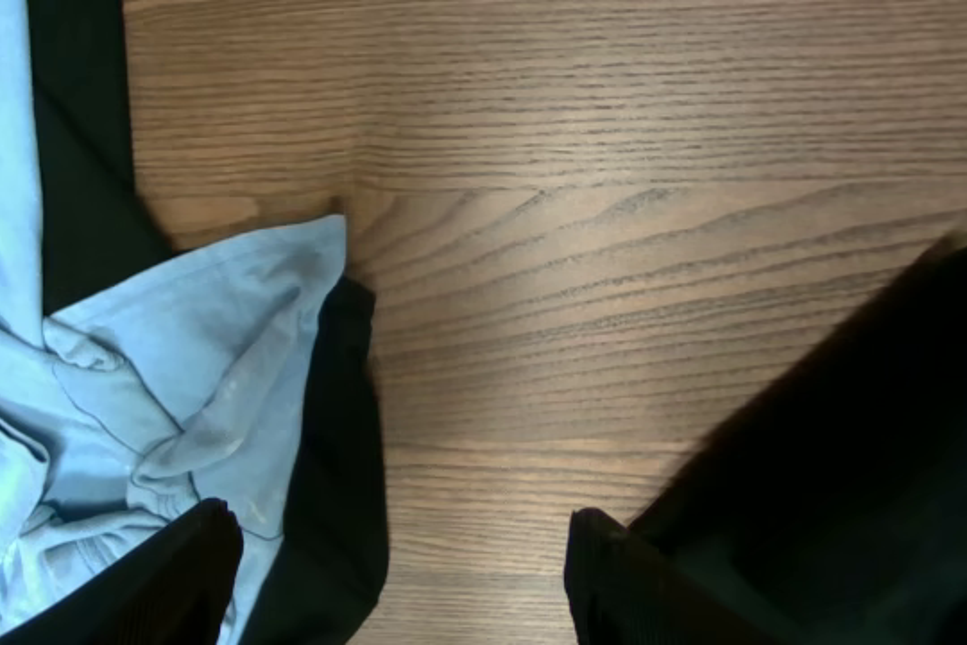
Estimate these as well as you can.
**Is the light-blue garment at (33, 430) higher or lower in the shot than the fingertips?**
In the shot, the light-blue garment at (33, 430) appears higher than the fingertips.

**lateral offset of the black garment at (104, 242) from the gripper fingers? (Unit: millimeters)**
Maybe 137 mm left.

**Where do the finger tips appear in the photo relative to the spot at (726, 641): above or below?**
The finger tips appear above the spot at (726, 641) in the photo.

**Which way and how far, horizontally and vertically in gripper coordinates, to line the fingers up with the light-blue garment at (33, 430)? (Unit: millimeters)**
Move the gripper 183 mm left and 102 mm down.

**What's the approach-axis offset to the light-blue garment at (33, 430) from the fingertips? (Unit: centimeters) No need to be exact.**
Close to 16 cm.

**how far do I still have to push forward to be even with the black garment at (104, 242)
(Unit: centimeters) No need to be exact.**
About 19 cm, forward only.

